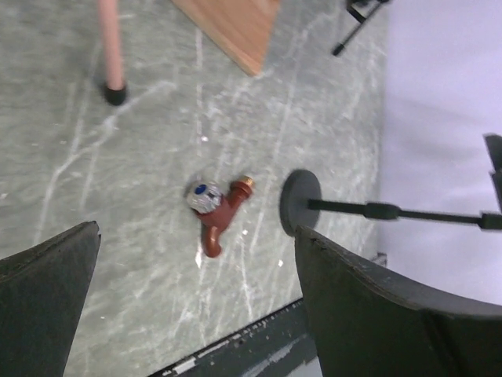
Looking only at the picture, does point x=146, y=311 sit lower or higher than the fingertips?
Lower
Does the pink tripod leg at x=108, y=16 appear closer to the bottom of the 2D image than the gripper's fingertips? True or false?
False
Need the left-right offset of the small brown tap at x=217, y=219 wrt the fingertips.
Right: 1.5 cm
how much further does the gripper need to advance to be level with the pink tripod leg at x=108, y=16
13.4 cm
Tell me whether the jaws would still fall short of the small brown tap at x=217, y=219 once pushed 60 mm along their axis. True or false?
True
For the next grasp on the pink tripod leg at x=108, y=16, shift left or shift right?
Left
